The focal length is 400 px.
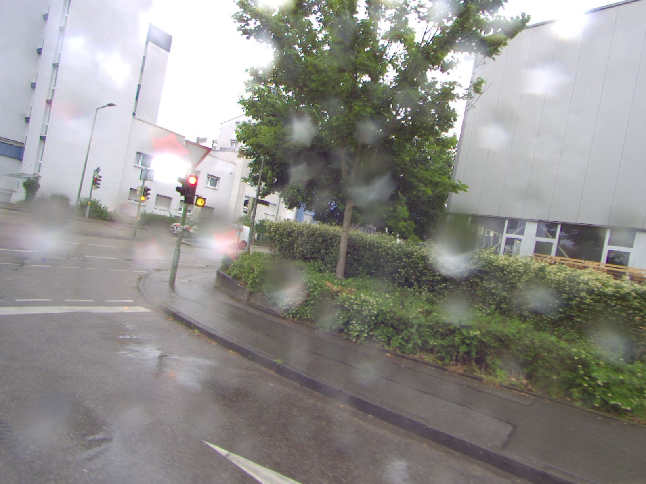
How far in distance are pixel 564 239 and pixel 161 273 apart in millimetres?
16887

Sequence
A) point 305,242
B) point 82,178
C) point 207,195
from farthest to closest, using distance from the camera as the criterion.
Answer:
1. point 207,195
2. point 82,178
3. point 305,242

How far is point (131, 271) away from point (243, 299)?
6.28 m

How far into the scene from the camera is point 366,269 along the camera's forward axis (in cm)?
954

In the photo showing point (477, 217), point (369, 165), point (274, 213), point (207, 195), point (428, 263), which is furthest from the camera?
point (274, 213)

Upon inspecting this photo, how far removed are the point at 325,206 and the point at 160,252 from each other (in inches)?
397

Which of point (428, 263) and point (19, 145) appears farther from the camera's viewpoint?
point (19, 145)

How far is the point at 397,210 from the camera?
1053 centimetres

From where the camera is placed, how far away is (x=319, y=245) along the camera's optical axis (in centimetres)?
1088

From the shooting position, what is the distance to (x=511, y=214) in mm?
16110

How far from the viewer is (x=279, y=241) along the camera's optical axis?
12687 mm

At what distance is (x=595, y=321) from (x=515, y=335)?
1252 mm

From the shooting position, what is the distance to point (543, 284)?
6.08 metres

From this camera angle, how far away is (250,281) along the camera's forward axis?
9.50 meters

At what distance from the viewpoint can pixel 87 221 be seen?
1199 inches

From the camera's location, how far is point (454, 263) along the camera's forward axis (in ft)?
24.4

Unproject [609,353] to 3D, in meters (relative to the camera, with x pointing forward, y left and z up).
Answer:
(5.26, -3.93, -1.47)

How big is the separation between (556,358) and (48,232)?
23281mm

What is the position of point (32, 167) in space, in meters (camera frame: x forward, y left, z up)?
(32.64, 22.91, 5.59)

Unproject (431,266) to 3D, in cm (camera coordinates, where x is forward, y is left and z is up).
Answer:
(798, -220, -48)

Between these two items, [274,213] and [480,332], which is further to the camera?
[274,213]

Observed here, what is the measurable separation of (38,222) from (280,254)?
64.3 ft
